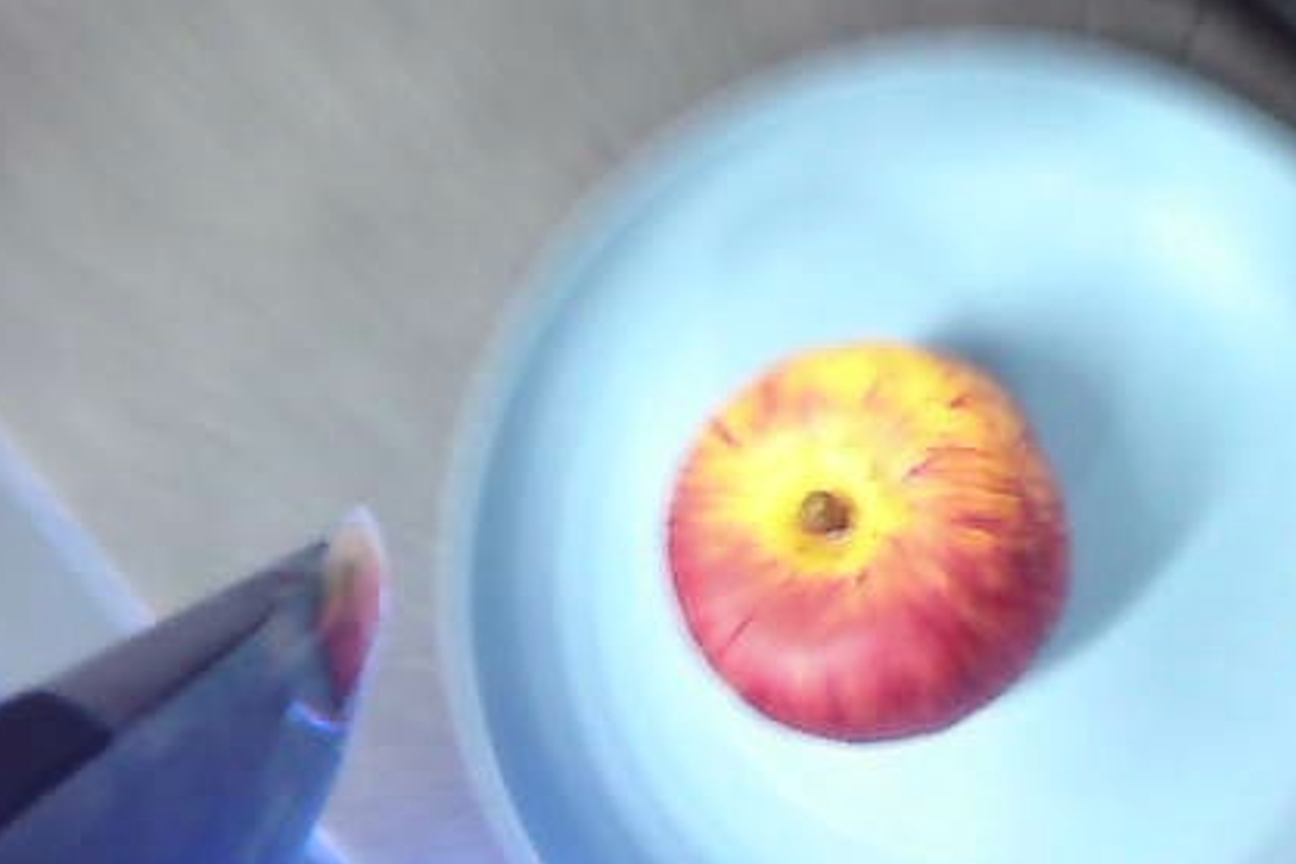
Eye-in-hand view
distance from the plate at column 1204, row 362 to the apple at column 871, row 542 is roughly 3.7 inches
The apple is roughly 2.5 inches across.
